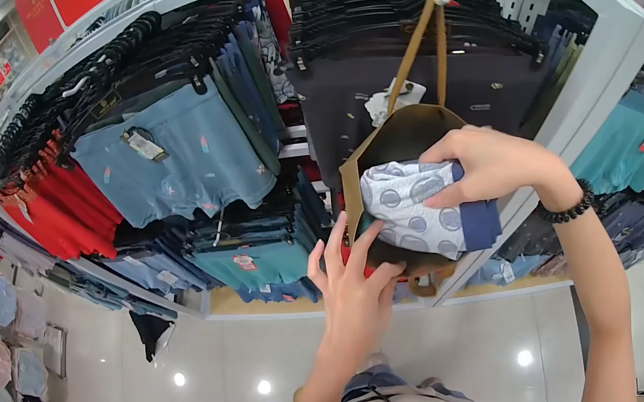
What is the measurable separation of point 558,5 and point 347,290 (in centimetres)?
63.2

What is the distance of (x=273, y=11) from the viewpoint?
0.524m

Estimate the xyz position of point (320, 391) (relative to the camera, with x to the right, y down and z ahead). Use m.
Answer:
(-0.011, 0.211, 0.291)

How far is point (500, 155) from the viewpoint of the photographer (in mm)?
195

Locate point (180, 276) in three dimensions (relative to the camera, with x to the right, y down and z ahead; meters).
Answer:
(-0.444, 0.214, 0.838)

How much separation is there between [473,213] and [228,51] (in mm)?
358

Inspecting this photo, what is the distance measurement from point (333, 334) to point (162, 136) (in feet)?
1.085

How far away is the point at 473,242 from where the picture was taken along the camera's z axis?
26.3 cm

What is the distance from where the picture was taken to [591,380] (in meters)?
0.164

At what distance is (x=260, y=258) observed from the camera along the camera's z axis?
27.21 inches

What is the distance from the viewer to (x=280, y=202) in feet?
2.257

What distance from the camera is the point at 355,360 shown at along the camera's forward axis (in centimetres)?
27.8

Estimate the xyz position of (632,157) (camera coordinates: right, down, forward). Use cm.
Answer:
(54.6, -10.1, 32.3)

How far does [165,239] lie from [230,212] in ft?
0.665

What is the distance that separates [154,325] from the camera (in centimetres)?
144.7

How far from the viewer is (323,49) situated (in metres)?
0.286

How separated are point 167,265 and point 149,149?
0.481 m
